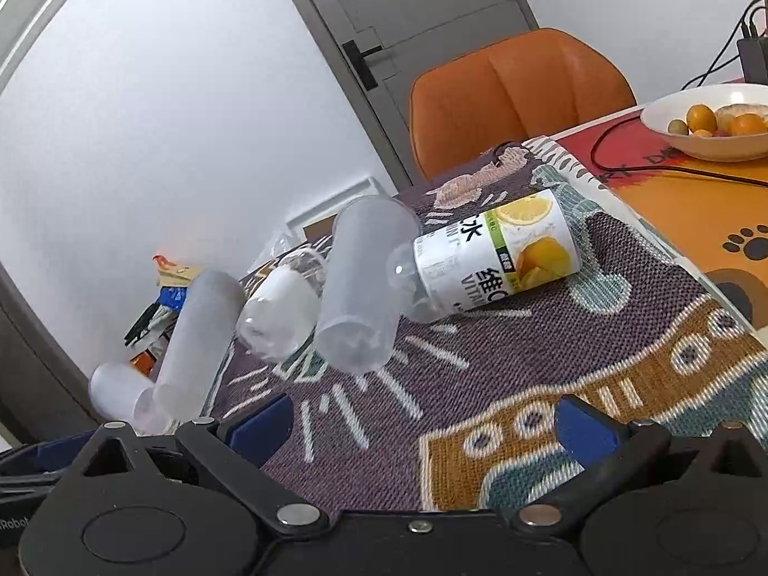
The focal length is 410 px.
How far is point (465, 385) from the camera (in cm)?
24.1
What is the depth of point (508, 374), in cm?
22.8
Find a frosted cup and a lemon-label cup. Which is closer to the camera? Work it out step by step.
Frosted cup: at (360, 307), depth ≈ 27.8 cm
Lemon-label cup: at (514, 248), depth ≈ 25.3 cm
Compare the depths: 25.3 < 27.8
Answer: lemon-label cup
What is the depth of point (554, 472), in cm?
16.7
